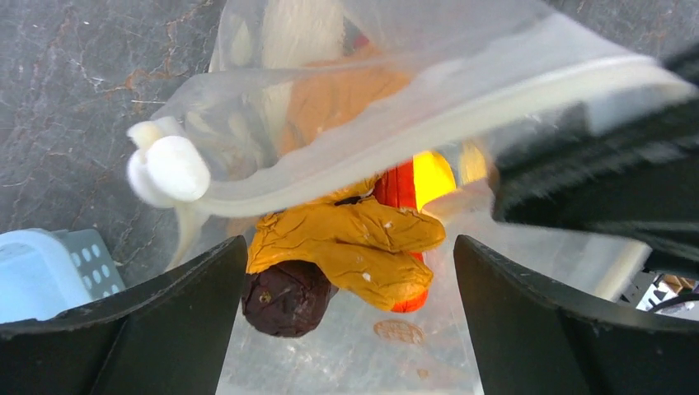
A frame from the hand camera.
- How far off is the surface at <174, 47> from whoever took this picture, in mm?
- Roughly 255 mm from the viewpoint.
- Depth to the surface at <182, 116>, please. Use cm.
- The surface at <182, 116> sits about 25.8 cm away.
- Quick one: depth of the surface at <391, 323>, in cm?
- The surface at <391, 323> sits about 31.2 cm away.
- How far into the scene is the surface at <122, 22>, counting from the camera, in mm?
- Roughly 245 mm.
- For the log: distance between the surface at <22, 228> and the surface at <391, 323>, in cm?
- Roughly 28.0 cm.
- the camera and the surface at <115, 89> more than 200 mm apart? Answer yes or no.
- yes
